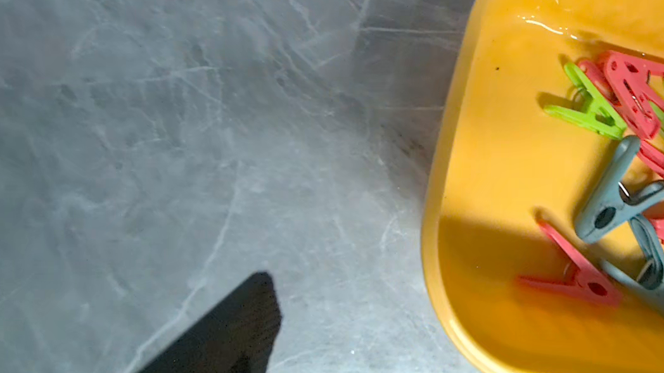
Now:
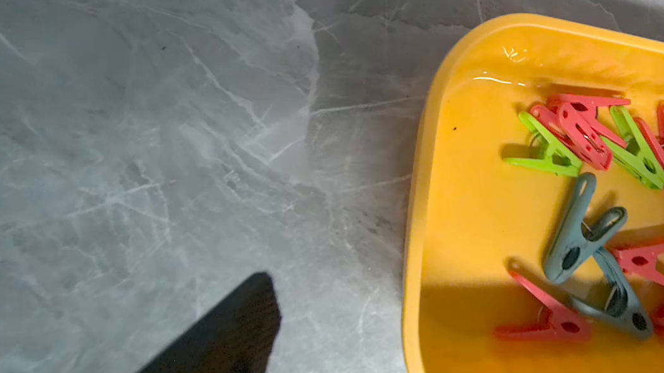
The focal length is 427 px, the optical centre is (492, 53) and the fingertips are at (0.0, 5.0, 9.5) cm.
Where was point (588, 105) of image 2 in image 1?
[639, 68]
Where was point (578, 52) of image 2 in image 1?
[632, 3]
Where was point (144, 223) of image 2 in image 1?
[199, 101]
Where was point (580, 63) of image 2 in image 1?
[634, 20]
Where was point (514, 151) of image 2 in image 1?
[554, 100]
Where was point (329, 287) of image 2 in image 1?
[357, 197]
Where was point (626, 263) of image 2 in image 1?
out of view
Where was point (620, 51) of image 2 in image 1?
out of view
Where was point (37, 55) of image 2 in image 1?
out of view
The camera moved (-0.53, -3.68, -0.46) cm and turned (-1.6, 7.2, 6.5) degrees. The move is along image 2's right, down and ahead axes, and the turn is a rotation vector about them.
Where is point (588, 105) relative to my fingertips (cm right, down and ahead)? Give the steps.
Match in image 1: (639, 68)
Lens distortion: small
Without the rotation = (639, 68) rotated by (1.6, -7.2, -6.5) degrees = (581, 43)
Shift in y = 43 - 105 = -62 px
Pixels from centre = 43 - 53 = -10 px
Depth = (focal length * move down - pixels from centre * move ahead) / shift = (427 * (-3.68) - (-10) * (-0.46)) / (-62) = (-1571.36 - 4.6) / (-62) = -1575.96 / (-62) = 25.4 cm
Right of the camera ~ 5.7 cm
Down from the camera ~ 2.9 cm
From the fingertips = (right, down, depth) - fingertips = (5.7, 2.9, 25.4) - (0.0, 5.0, 9.5) = (5.7, -2.1, 15.9) cm
Is that point where the fingertips would close? no
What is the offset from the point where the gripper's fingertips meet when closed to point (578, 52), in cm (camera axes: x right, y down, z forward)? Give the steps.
Match in image 1: (632, 3)
Lens distortion: small
Without the rotation = (632, 3) rotated by (1.6, -7.2, -6.5) degrees = (568, -19)
Shift in y = -19 - 52 = -71 px
Pixels from centre = -19 - 53 = -72 px
Depth = (focal length * move down - pixels from centre * move ahead) / shift = (427 * (-3.68) - (-72) * (-0.46)) / (-71) = (-1571.36 - 33.12) / (-71) = -1604.48 / (-71) = 22.6 cm
Right of the camera = (x - centre x) * depth / focal length = (578 - 492) * 22.6 / 427 = 4.6 cm
Down from the camera = (y - centre y) * depth / focal length = (52 - 53) * 22.6 / 427 = -0.1 cm
From the fingertips = (right, down, depth) - fingertips = (4.6, -0.1, 22.6) - (0.0, 5.0, 9.5) = (4.6, -5.1, 13.1) cm
Is that point where the fingertips would close? no
